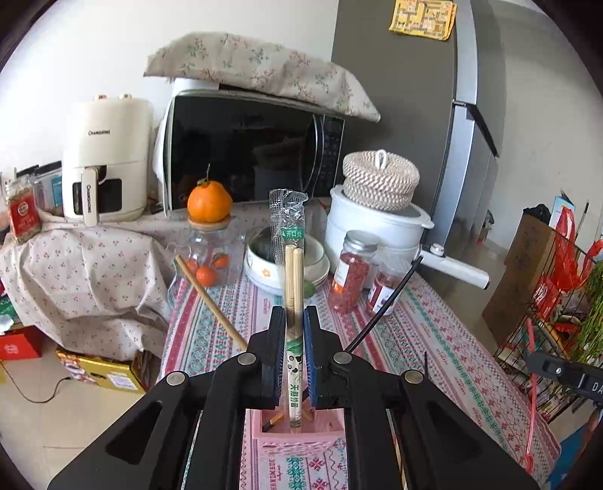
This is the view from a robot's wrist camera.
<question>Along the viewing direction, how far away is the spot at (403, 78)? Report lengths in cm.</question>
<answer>52.8</answer>
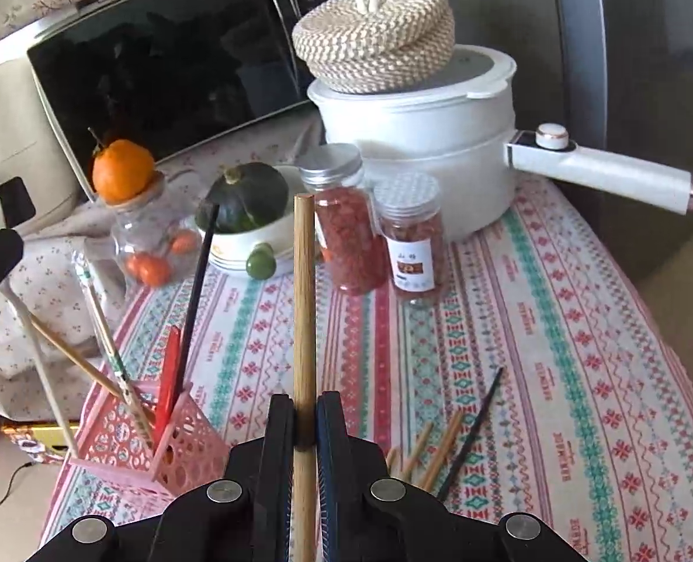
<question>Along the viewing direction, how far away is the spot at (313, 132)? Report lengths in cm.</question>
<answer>68.7</answer>
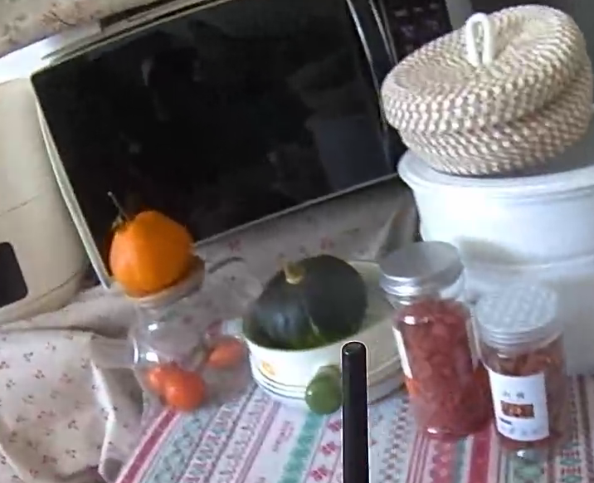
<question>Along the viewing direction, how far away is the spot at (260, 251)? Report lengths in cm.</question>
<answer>72.0</answer>
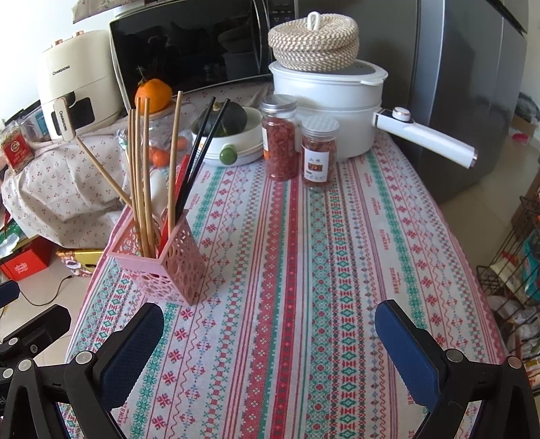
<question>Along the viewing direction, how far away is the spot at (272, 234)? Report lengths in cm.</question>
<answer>37.0</answer>
